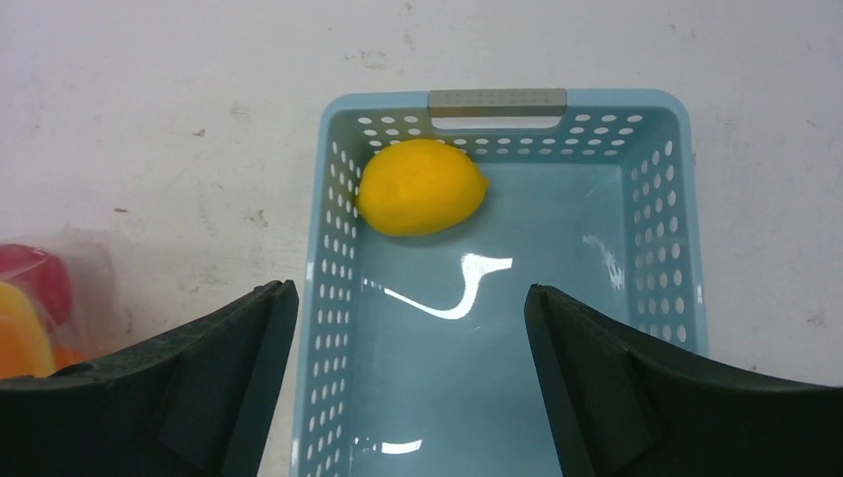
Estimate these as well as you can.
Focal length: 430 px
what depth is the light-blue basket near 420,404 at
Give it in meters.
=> 0.301
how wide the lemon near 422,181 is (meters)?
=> 0.082
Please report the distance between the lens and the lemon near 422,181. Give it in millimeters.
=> 269
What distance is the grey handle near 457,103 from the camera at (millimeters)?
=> 252
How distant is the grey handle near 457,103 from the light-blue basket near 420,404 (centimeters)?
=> 20.2
